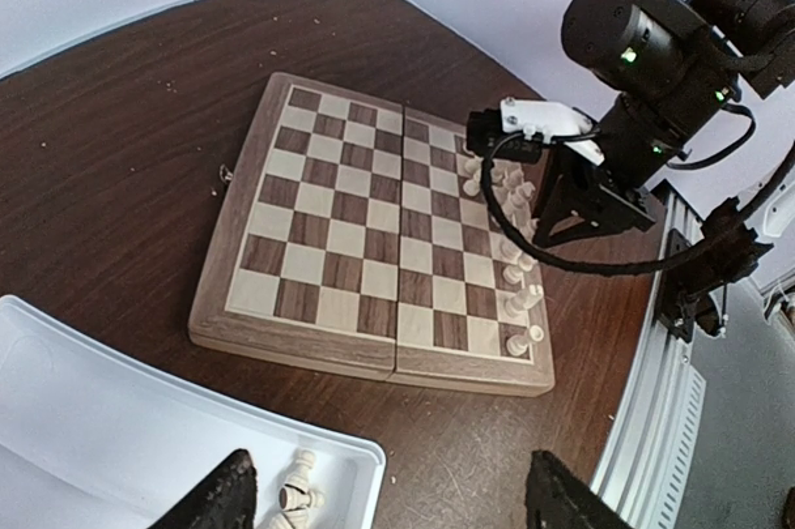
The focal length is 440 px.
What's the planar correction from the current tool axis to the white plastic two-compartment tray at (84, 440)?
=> 0.195 metres to the left, then 0.113 metres down.
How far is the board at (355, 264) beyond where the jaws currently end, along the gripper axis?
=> 0.234 metres.
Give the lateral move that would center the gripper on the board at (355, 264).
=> 0.029 metres to the left.
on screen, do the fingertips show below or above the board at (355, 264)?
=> Below.
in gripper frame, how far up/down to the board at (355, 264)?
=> 0.061 metres down.
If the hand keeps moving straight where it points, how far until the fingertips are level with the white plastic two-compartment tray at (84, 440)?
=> 0.081 metres.
